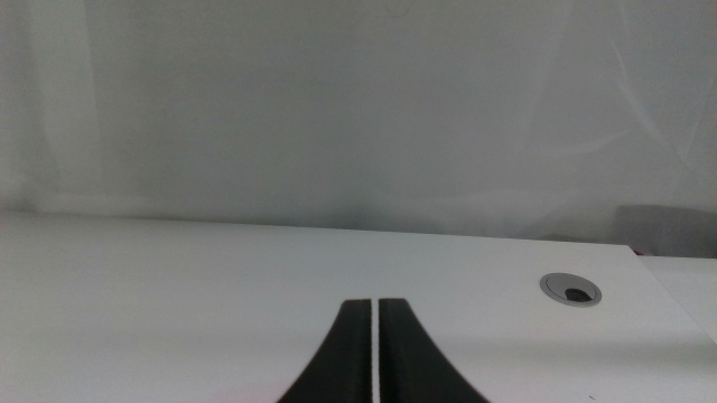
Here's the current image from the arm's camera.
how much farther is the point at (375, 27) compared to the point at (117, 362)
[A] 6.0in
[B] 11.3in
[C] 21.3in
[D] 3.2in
A

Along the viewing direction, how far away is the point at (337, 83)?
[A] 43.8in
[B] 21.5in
B

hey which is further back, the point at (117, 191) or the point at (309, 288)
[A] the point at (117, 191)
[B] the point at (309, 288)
A

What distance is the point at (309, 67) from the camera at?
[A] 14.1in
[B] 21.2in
B

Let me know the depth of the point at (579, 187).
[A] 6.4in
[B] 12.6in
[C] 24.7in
C

